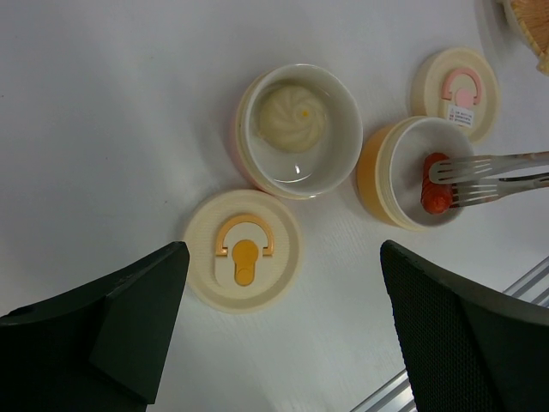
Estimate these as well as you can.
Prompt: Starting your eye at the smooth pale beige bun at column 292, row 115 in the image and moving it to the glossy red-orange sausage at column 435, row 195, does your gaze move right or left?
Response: right

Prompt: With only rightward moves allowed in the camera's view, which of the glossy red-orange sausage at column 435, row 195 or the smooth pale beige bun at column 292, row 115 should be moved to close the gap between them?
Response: the smooth pale beige bun

